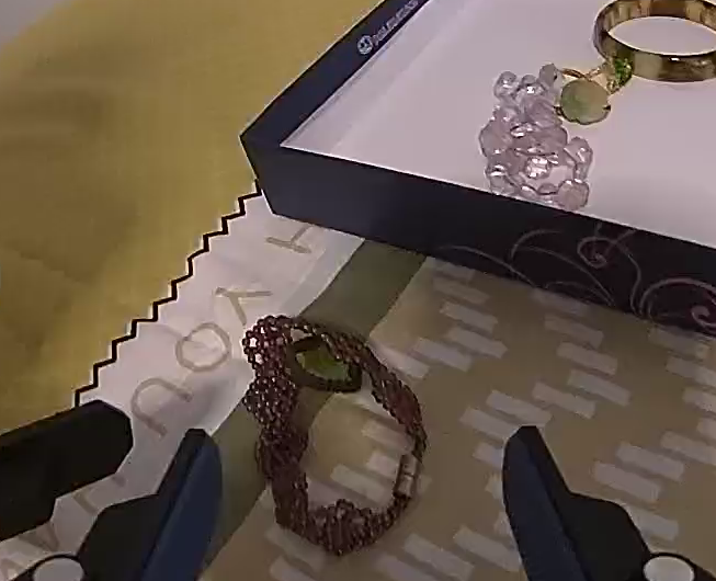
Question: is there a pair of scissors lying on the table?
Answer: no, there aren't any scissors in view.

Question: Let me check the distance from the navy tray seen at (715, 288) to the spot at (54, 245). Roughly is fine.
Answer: Roughly 233 millimeters.

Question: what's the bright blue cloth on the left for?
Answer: the cloth there is yellow, not blue

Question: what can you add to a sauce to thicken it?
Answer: a cornstarch slurry

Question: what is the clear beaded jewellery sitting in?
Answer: a dark box with a white inside

